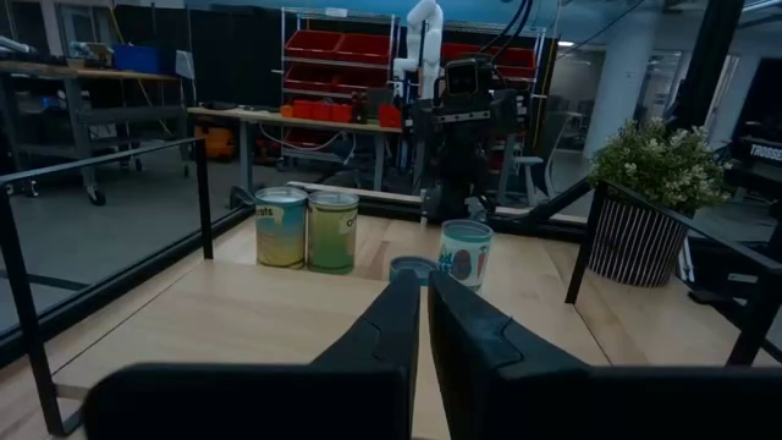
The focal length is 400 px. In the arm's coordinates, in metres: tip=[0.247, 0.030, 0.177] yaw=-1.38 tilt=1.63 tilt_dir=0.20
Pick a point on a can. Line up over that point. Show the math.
Can: pixel (281, 226)
Where the gripper would land: below the picture
Gap right in the picture ≈ -0.144 m
Gap up in the picture ≈ 0.385 m
Picture right, in the arm's axes = (cos(yaw), sin(yaw)) = (cos(-1.38), sin(-1.38)) = (0.190, -0.982)
Picture up, in the arm's axes = (-sin(yaw), cos(yaw)) = (0.982, 0.190)
Move = gap right * picture right + gap up * picture up = -0.144 * (0.190, -0.982) + 0.385 * (0.982, 0.190) = (0.351, 0.215) m
Target = tip + move = (0.247, 0.030) + (0.351, 0.215) = (0.598, 0.245) m
Length of the move = sqrt(0.351^2 + 0.215^2) = 0.412 m
Lined up already (within 0.02 m)? 0.412 >= 0.02, so no
